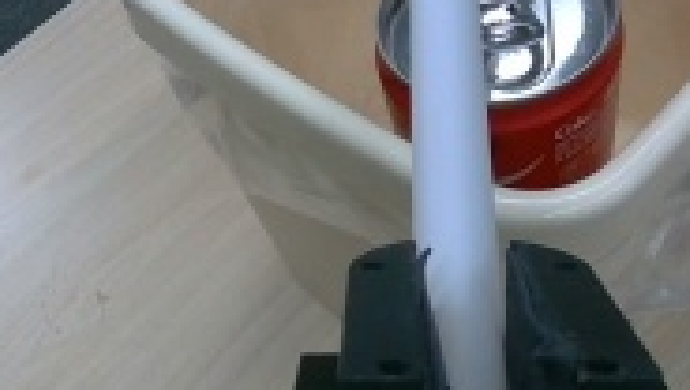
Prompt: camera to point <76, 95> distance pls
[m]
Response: around 0.425m

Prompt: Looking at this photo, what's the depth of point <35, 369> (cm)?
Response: around 33.2cm

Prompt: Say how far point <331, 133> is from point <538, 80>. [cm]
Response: around 4.5cm

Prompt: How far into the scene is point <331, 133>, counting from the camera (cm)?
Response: around 17.9cm

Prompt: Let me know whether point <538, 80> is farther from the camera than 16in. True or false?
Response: false

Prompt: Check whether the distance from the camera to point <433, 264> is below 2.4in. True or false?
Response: false

